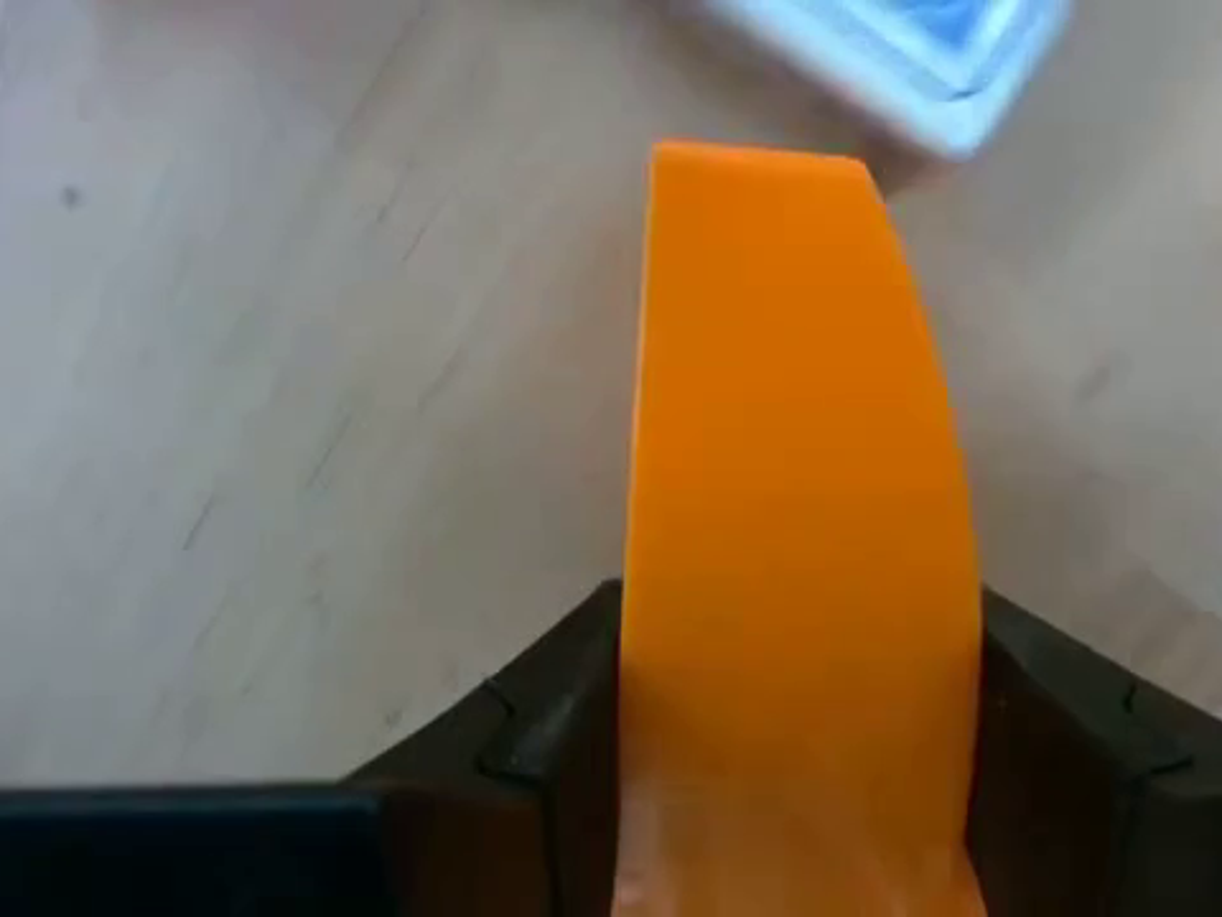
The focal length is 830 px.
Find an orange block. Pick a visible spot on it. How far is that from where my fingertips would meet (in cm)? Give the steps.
Where the fingertips would meet: at (786, 611), depth ~ 11.0 cm
Orange block: at (800, 574), depth ~ 7.7 cm
Forward = object depth - fingertip depth = 7.7 - 11.0 = -3.3 cm
Right of the fingertips ~ -0.2 cm
Down from the fingertips ~ -0.9 cm
Straight-line distance = sqrt(forward**2 + right**2 + down**2) = sqrt((-3.3)**2 + (-0.2)**2 + (-0.9)**2) = 3.4 cm
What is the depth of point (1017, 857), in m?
0.078
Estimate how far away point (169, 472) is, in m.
0.107
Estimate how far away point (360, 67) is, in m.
0.098
